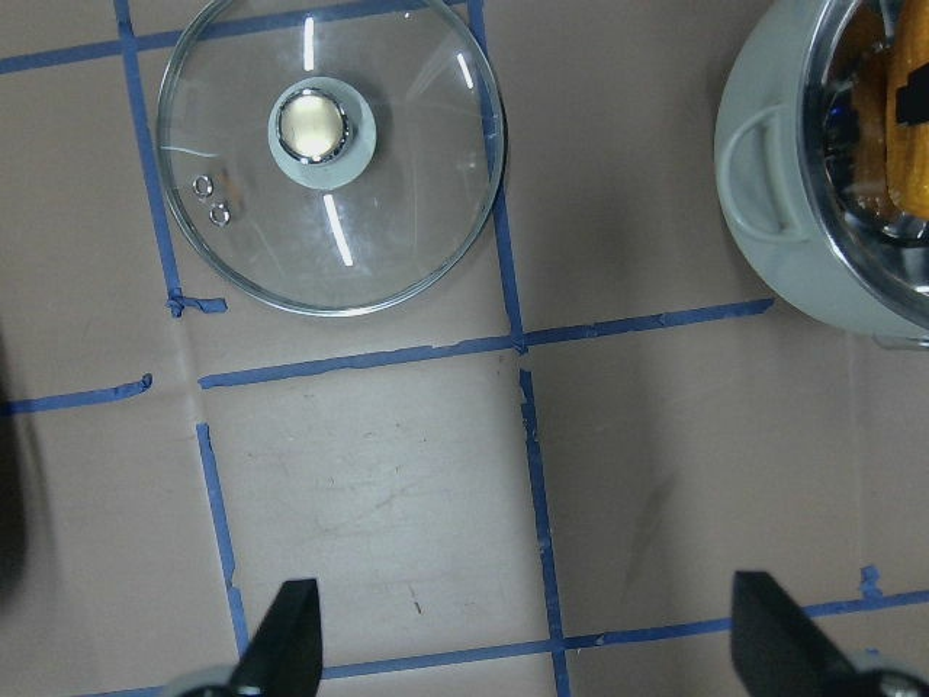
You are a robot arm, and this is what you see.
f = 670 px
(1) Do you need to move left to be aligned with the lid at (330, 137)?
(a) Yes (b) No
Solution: a
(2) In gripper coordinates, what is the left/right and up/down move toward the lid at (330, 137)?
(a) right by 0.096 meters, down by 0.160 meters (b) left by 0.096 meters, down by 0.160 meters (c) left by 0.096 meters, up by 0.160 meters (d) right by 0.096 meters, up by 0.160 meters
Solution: c
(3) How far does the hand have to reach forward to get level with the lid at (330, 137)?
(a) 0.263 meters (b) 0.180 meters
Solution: a
